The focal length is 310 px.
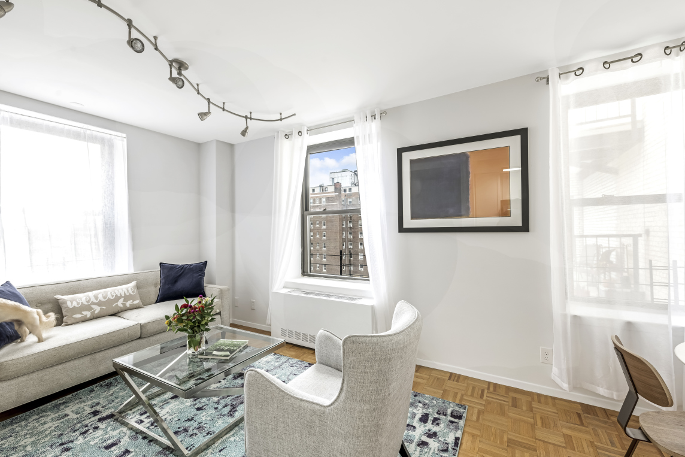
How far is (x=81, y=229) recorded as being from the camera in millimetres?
3219

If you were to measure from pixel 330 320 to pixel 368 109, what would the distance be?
2.19 metres

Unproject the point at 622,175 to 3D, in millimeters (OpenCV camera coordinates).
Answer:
(1930, -364, 2190)

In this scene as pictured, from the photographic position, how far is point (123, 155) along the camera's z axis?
3541mm

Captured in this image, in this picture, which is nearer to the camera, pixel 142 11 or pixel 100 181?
pixel 142 11

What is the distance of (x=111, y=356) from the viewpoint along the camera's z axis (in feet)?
8.58

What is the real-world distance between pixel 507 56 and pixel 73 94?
3.63 metres

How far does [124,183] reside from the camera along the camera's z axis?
11.5 ft

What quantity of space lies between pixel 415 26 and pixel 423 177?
51.9 inches

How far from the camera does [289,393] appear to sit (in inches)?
55.4

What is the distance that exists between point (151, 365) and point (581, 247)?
3082 mm

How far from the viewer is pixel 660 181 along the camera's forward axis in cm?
208

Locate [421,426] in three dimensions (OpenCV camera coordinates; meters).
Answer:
(0.52, 1.31, 2.09)

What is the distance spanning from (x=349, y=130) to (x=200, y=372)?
2755mm

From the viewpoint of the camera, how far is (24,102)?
282 centimetres

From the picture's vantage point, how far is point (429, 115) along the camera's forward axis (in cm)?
297

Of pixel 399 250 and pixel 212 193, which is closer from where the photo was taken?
pixel 399 250

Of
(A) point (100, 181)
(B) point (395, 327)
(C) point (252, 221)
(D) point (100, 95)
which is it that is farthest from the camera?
(C) point (252, 221)

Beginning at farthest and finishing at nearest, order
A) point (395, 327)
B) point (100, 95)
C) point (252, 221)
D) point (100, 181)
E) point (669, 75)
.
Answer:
point (252, 221), point (100, 181), point (100, 95), point (669, 75), point (395, 327)

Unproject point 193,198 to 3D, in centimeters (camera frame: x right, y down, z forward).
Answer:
(-206, -42, 432)

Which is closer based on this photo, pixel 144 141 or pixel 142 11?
pixel 142 11

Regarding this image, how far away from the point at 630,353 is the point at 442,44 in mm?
2028

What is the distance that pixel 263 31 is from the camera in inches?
76.8
